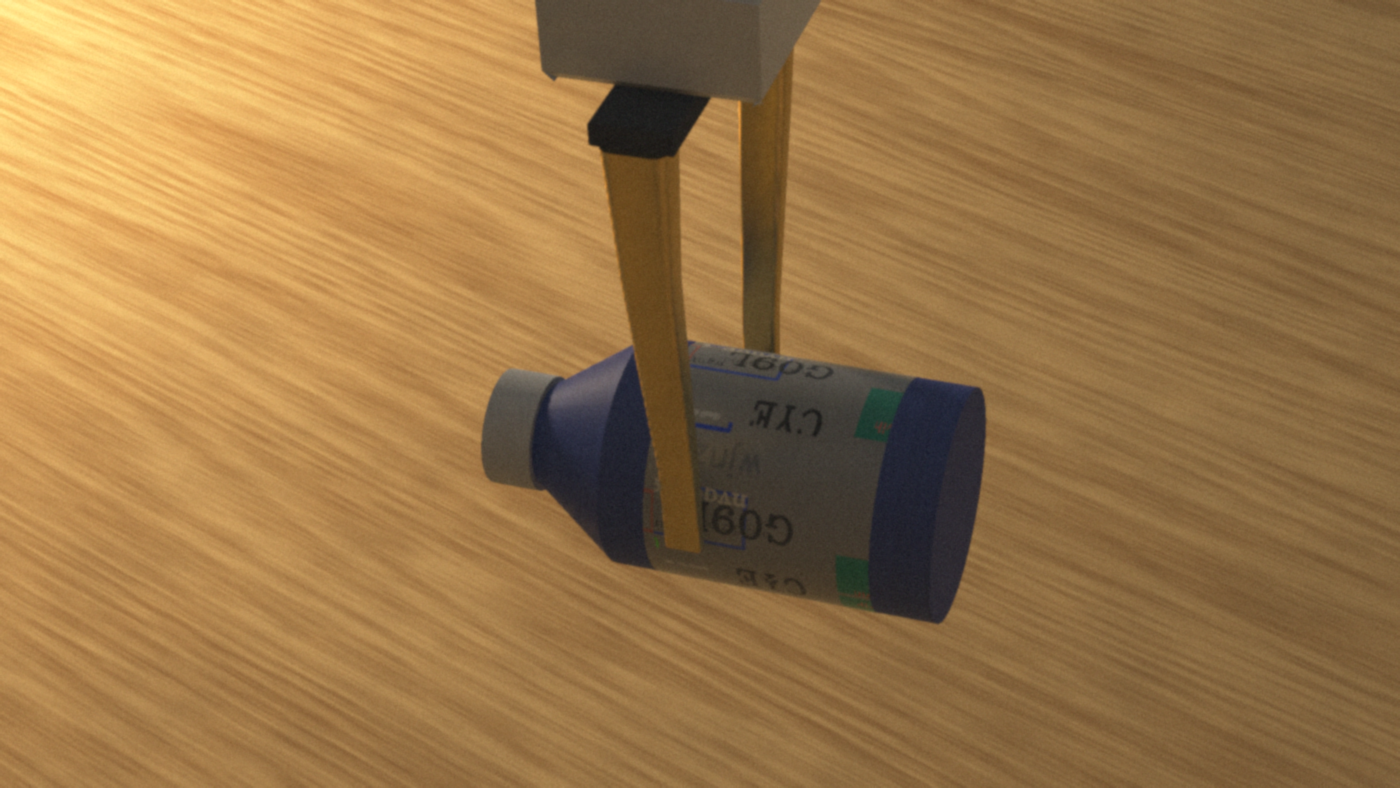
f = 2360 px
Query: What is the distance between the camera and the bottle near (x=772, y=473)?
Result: 56.1 centimetres.
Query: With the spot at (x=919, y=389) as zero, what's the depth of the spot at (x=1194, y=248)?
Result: 71.8 centimetres.
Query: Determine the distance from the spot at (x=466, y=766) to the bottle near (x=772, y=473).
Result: 43.7 centimetres.
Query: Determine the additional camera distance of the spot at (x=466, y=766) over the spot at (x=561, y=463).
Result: 37.6 centimetres.
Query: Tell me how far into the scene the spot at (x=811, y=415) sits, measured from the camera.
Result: 56.4 centimetres.
